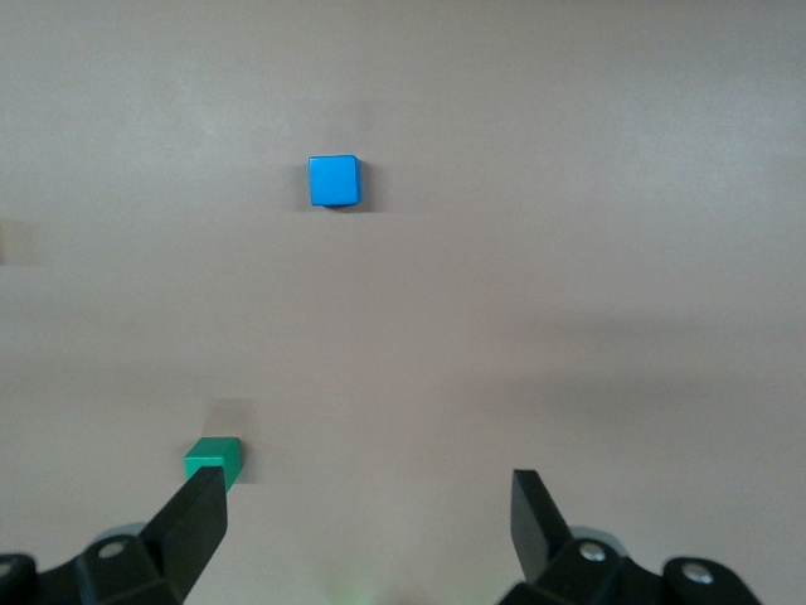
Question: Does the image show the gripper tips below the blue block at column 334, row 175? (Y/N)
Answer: Y

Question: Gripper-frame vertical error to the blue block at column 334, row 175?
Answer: up 15.2 centimetres

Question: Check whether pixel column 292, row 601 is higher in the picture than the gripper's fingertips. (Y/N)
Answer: N

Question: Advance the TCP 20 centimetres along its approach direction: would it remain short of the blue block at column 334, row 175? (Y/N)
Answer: Y

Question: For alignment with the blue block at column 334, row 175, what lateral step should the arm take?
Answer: left 6.0 centimetres

